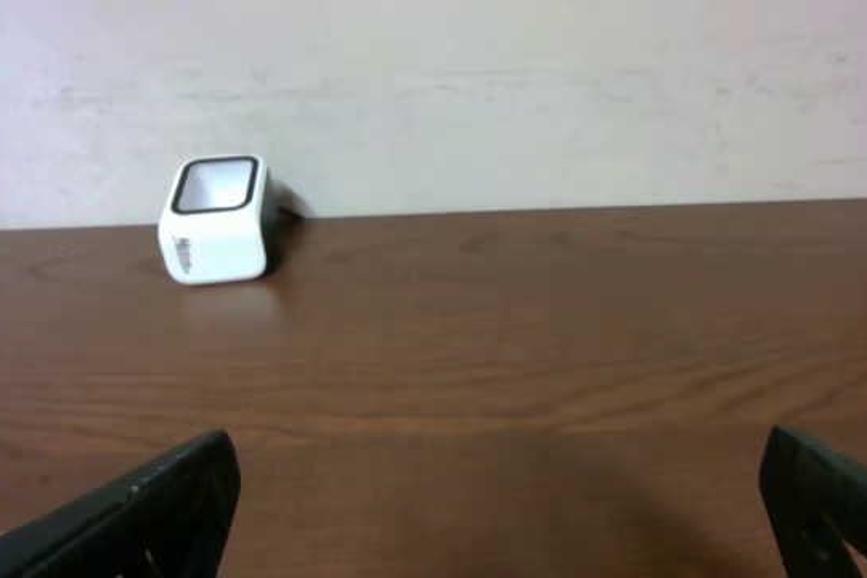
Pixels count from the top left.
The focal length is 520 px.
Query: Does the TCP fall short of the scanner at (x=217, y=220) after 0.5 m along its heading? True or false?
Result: False.
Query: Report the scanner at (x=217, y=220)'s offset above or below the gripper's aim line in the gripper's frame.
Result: Down 0.065 m.
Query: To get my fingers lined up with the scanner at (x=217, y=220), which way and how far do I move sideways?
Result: Left 0.245 m.
